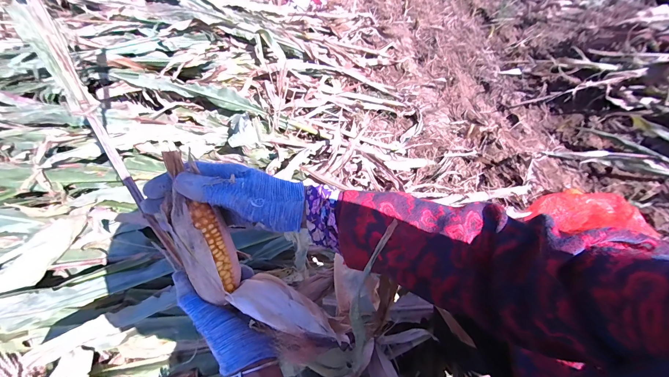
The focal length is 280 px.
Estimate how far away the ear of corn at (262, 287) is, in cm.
28.3
